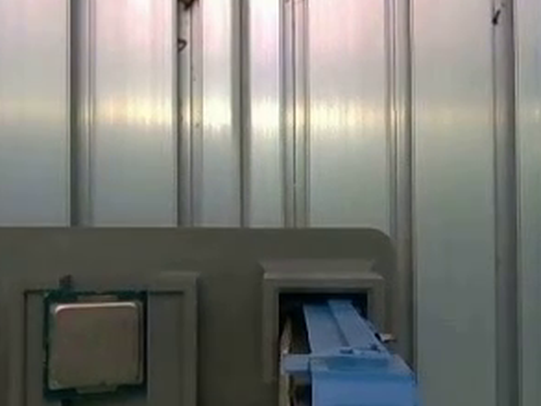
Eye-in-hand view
The processor chip near 96,346 appears at a camera distance of 26 cm.
The z-distance from the camera to point 246,238 is 27 cm.
Measured in 3D, the distance from point 113,237 to the processor chip near 96,346 is 4 cm.
The picture puts point 359,21 at a depth of 28 cm.
From the viewpoint of this photo, point 113,237 is 27 cm away.
distance from point 191,135 to point 115,122 is roughly 3 cm
The distance between the lens and point 401,226 is 28 cm.
Along the camera's viewing axis, point 250,39 is 28 cm out.
